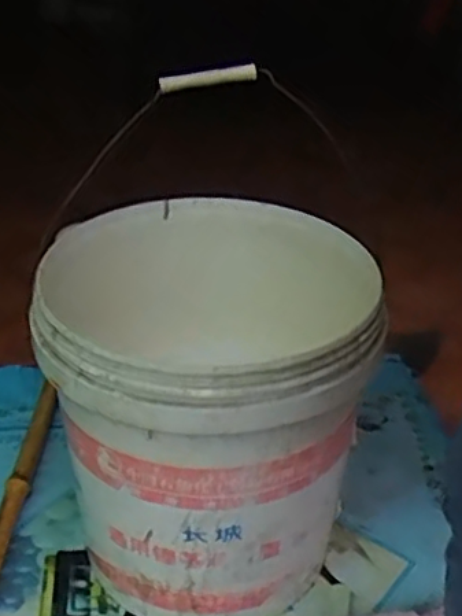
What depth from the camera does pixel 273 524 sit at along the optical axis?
658mm

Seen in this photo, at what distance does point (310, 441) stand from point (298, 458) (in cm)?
1.8

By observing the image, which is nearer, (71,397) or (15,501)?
(71,397)

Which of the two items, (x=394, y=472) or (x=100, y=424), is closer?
(x=100, y=424)

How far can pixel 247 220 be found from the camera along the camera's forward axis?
0.79m

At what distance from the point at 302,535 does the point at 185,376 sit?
9.36 inches

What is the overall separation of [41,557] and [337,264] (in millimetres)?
432

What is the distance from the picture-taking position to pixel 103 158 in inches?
26.36

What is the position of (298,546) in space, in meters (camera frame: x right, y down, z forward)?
(0.062, 0.221, 0.696)

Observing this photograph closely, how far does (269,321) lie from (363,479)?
10.35 inches

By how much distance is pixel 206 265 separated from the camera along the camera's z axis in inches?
31.00

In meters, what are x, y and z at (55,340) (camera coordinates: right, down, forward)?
(-0.134, 0.025, 0.584)

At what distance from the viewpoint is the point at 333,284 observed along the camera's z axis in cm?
78.3

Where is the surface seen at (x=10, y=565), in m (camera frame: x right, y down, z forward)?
(-0.227, 0.264, 0.767)

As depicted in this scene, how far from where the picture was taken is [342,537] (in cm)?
82.5

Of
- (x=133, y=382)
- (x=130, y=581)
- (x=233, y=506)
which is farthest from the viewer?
(x=130, y=581)

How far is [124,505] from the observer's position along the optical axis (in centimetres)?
64.2

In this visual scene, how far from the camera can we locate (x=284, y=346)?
0.78 metres

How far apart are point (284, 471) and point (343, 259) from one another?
0.827 ft

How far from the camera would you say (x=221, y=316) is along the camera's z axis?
0.79 metres

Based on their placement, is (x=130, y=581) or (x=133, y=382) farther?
(x=130, y=581)

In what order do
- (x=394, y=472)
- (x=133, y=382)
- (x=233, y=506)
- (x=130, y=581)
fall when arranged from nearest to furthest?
(x=133, y=382) < (x=233, y=506) < (x=130, y=581) < (x=394, y=472)

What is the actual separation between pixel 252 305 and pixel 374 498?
28.6cm
